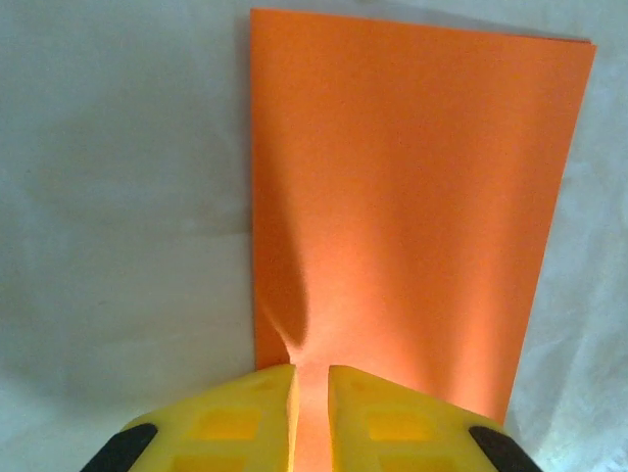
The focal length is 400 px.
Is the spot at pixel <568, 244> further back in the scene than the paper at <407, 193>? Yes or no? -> yes
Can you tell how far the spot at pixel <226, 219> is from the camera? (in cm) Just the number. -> 7.3
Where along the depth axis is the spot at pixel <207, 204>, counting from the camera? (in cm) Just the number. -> 7.1
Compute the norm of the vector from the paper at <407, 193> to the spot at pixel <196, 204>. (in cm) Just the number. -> 4.7
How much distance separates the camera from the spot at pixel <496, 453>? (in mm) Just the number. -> 57
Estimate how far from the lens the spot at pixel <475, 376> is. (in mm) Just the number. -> 132
